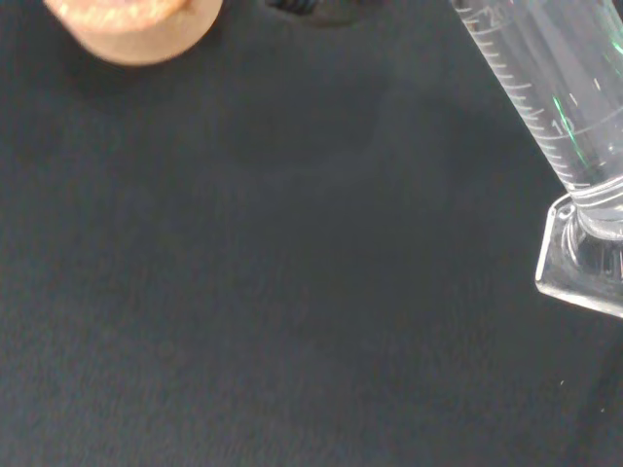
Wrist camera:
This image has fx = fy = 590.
1. What's the distance from my viewpoint to the spot at (122, 443), in cm?
24.9
2. What is the true 3D distance from the spot at (199, 115) to the spot at (218, 334), in cm?
10.2
3. Estimate how far from the lens the spot at (263, 374) is. Use cm.
25.1
